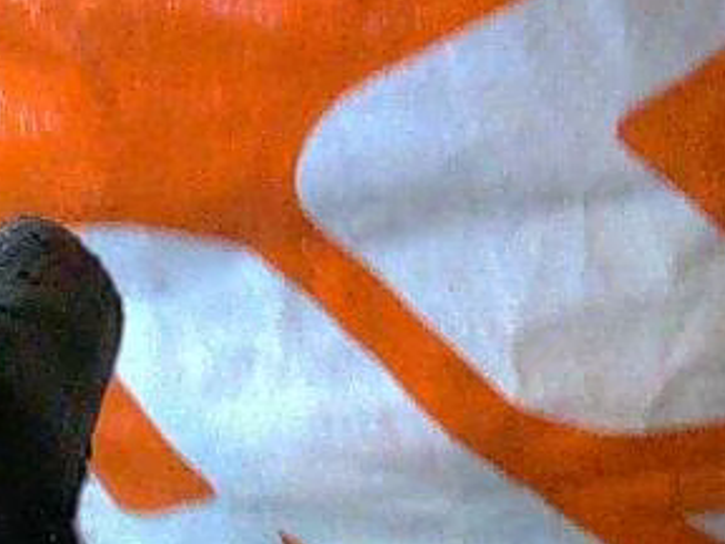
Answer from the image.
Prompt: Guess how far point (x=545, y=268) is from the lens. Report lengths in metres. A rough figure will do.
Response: About 0.20 metres.

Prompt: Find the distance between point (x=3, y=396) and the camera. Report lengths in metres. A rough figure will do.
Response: About 0.08 metres.

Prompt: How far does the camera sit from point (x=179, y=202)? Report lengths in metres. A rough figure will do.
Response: About 0.21 metres.

